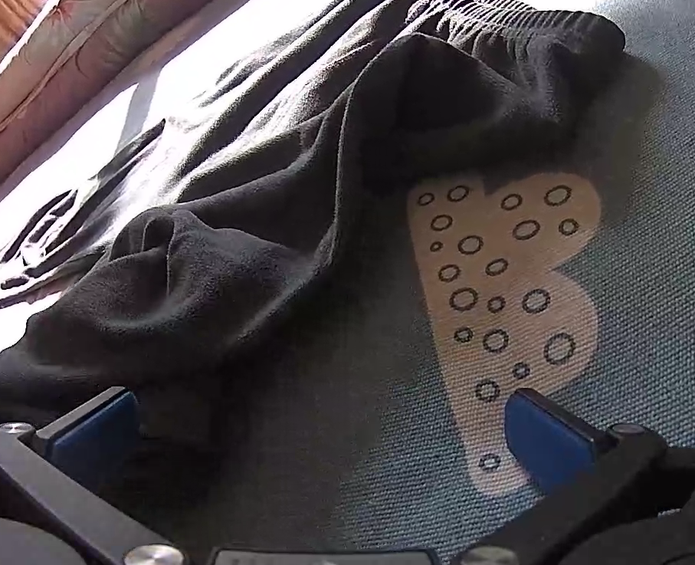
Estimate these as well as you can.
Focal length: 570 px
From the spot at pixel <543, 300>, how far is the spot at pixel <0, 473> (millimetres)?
Approximately 147 mm
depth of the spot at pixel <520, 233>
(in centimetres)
Approximately 18.5 cm
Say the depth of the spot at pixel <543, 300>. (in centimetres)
Approximately 16.5 cm
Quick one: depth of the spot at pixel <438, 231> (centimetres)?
Approximately 21.0 cm
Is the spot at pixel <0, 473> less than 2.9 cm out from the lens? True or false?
False
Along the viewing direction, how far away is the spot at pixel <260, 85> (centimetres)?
Approximately 37.0 cm
